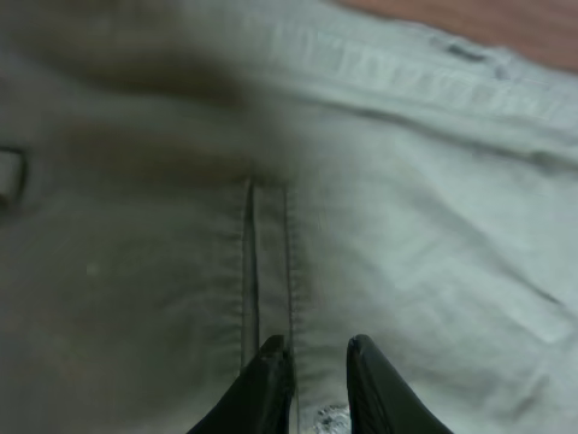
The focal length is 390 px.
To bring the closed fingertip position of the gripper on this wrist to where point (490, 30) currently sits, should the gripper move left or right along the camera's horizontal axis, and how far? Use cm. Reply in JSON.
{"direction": "right", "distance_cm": 9.1}

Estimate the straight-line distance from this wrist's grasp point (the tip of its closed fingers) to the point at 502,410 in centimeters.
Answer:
12.6

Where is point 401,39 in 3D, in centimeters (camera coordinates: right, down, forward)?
(4.8, -7.6, 16.3)

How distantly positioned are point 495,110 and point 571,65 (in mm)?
66

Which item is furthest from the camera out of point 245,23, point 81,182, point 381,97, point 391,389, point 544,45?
point 544,45

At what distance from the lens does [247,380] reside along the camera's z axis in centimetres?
7.0

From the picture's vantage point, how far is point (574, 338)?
0.610ft

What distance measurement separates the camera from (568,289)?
18.9 cm

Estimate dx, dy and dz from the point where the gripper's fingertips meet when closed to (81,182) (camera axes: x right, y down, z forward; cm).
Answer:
(-6.9, -4.4, 2.7)

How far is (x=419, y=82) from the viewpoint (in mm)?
172

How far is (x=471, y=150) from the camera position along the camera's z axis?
182mm

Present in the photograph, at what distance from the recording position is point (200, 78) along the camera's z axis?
0.463 ft

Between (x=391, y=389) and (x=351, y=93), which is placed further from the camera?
(x=351, y=93)

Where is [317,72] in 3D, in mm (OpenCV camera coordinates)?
(12, -58, 157)

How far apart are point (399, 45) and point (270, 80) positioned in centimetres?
6.0

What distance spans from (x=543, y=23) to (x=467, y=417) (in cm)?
20.1

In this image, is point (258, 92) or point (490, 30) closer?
point (258, 92)

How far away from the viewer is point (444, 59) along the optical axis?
0.172m

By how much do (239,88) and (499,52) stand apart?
13.0 centimetres

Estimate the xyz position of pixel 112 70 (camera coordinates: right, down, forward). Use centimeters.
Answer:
(-5.6, -4.7, 12.9)

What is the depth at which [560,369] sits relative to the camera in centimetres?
18.0

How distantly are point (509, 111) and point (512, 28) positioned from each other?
0.137 ft

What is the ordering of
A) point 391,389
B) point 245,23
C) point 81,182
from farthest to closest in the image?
point 245,23, point 81,182, point 391,389

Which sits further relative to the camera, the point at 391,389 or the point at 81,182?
the point at 81,182

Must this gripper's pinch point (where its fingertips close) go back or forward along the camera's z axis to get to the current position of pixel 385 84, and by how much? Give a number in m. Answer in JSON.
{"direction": "forward", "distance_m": 0.072}

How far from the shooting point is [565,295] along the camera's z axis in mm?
188

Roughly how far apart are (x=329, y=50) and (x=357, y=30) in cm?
1.4
